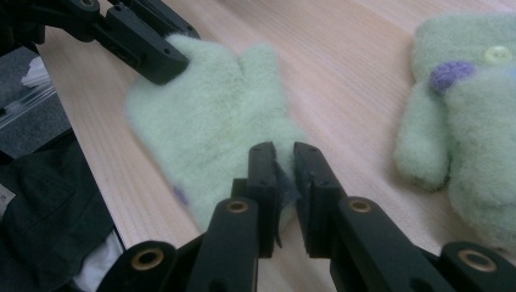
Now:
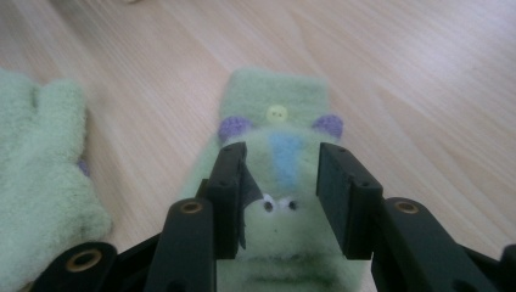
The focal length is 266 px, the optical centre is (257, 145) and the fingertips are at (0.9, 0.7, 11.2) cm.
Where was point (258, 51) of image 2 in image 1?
[430, 4]
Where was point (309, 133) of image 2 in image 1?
out of view
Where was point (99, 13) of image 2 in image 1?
out of view
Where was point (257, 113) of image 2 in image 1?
[471, 57]
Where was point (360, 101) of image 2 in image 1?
out of view
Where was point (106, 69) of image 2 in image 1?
[272, 40]
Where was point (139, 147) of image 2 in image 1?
[328, 107]
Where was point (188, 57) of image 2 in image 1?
[352, 20]
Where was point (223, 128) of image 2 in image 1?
[442, 73]
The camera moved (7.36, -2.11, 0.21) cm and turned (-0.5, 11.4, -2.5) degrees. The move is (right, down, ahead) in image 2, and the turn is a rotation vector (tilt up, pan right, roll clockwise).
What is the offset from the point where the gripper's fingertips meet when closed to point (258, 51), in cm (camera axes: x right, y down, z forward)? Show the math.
Match in image 1: (430, 4)
Lens distortion: small
Corrected for the turn = (430, 4) rotated by (0.5, -11.4, 2.5) degrees = (368, 21)
Shift in x = 368 - 258 = 110 px
Pixels from centre = 368 - 257 = 111 px
Depth = (focal length * move right - pixels from centre * move ahead) / shift = (266 * 7.36 - 111 * 0.21) / 110 = (1957.76 - 23.31) / 110 = 1934.45 / 110 = 17.6 cm
Right of the camera = (x - centre x) * depth / focal length = (258 - 257) * 17.6 / 266 = 0.1 cm
Down from the camera = (y - centre y) * depth / focal length = (51 - 145) * 17.6 / 266 = -6.2 cm
From the fingertips = (right, down, depth) - fingertips = (0.1, -6.2, 17.6) - (0.9, 0.7, 11.2) = (-0.8, -6.9, 6.4) cm
Between the fingers? no
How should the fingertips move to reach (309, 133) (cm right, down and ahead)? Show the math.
Match in image 1: out of view, so can't triangulate
Depth by eye: about 12.5 cm
Right of the camera = (x - centre x) * depth / focal length = (309 - 257) * 12.5 / 266 = 2.4 cm
Down from the camera = (y - centre y) * depth / focal length = (133 - 145) * 12.5 / 266 = -0.6 cm
From the fingertips = (right, down, depth) - fingertips = (2.4, -0.6, 12.5) - (0.9, 0.7, 11.2) = (1.5, -1.3, 1.3) cm
Between the fingers? no
